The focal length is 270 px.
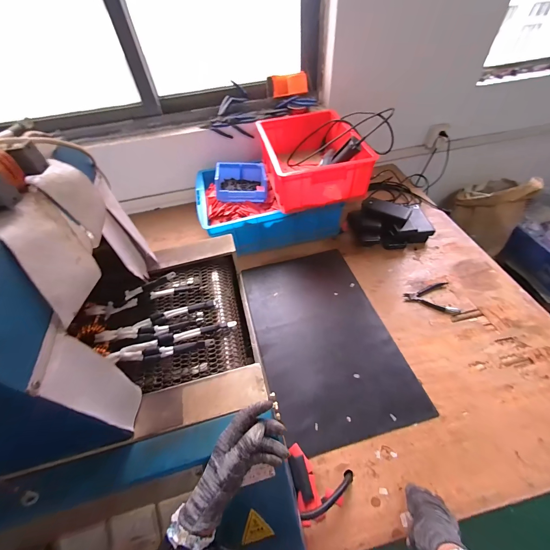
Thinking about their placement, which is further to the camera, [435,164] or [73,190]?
[435,164]

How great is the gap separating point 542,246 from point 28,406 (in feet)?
6.88

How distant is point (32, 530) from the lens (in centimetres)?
37.1

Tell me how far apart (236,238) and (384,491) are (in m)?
0.74

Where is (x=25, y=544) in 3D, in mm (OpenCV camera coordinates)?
(-339, 366, 362)

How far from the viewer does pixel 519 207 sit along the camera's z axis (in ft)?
4.29

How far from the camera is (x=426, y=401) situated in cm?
61.6

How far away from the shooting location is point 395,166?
1259 mm

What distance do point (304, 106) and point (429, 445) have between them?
1111 millimetres

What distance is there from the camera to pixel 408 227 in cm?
90.6

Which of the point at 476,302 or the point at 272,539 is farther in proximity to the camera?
the point at 476,302

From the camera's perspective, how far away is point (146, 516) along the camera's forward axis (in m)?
0.37

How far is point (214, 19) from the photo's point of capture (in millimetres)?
895

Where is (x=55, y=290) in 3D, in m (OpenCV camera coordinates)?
(-0.254, 0.018, 0.309)

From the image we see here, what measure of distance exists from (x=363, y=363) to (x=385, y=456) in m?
0.20

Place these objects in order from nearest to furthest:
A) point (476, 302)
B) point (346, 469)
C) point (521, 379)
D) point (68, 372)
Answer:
point (68, 372), point (346, 469), point (521, 379), point (476, 302)

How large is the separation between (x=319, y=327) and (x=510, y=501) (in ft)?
1.66

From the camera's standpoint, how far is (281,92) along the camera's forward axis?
3.319 ft

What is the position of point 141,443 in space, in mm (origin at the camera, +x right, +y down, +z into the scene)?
(-204, 257, 406)

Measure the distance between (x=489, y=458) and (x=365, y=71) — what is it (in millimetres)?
1344

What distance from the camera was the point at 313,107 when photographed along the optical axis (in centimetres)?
103.7

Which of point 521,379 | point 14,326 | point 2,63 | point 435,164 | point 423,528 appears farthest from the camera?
point 435,164
